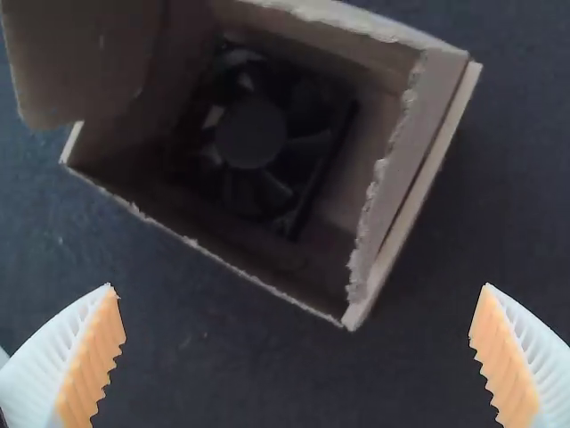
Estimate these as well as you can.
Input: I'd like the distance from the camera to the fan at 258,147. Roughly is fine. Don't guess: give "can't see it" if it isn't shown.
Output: Around 27 centimetres.
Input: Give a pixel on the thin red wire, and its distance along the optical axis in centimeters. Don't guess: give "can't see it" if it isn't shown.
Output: can't see it
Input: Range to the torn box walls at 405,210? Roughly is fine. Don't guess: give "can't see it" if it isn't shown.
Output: Approximately 19 centimetres.
